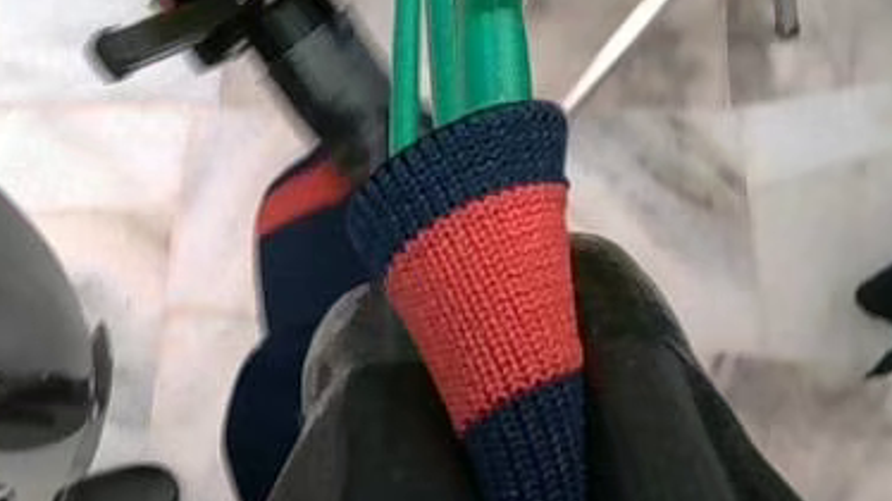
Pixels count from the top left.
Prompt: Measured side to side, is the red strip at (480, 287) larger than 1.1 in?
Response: no

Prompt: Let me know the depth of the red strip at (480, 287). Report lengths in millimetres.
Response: Somewhere near 63 mm.

